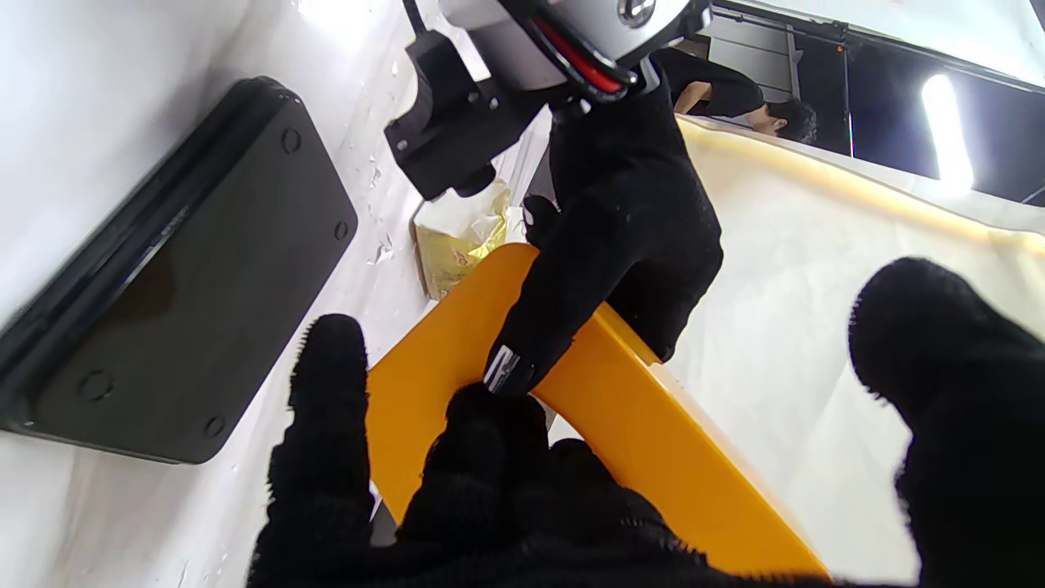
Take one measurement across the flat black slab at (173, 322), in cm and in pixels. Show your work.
Actual size ≈ 15.7 cm
Edges: (62, 442), (328, 157)
Size in pixels = sqrt((328 - 62)^2 + (442 - 157)^2) = 390 px
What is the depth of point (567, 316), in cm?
14.5
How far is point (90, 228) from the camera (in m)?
0.15
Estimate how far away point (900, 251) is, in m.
0.91
